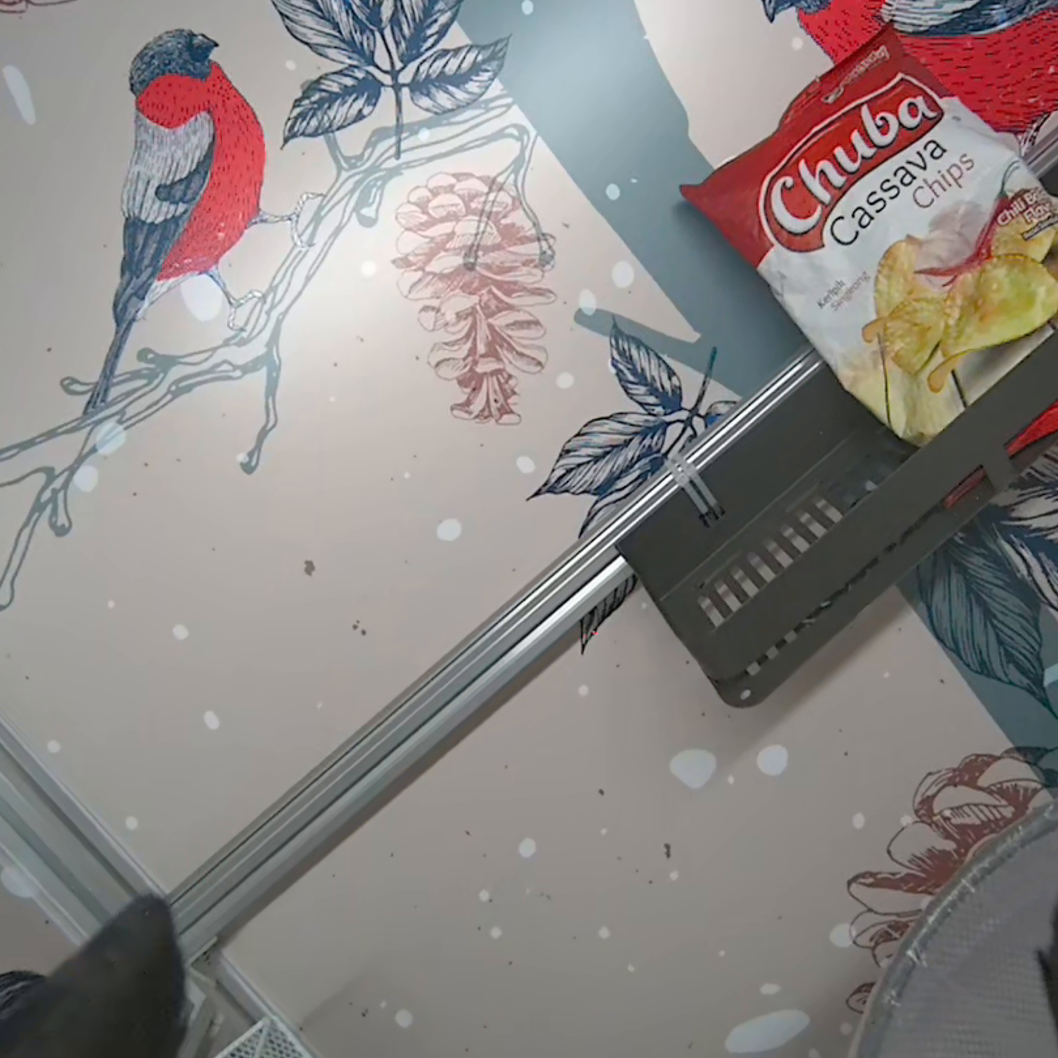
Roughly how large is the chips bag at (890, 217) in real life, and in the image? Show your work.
Physical span ≈ 22.3 cm
Opposite edges: (791, 103), (1017, 362)
Apparent span = √((1017 - 791)² + (362 - 103)²) = 344 px
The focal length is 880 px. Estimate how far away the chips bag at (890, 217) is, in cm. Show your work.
Distance from the camera = focal length · physical span / apparent span = 880 · 22.3 / 344 = 57.0 cm
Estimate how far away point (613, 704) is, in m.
0.66
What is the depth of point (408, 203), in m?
0.62
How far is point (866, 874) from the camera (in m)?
0.69
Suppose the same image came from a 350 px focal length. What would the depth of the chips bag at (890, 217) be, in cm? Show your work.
Distance from the camera = focal length · physical span / apparent span = 350 · 22.3 / 344 = 22.7 cm
